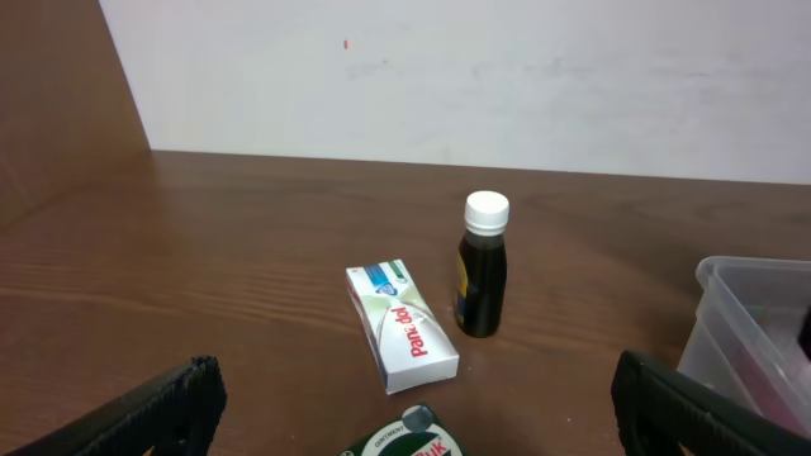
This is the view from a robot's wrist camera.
With the gripper as reference, the white cap sits to the right.
In the gripper's forward direction, the gap from the tips to the white cap measures 18.5 centimeters.
The gap from the gripper tips to the white Panadol box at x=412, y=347 is around 18.8 centimeters.
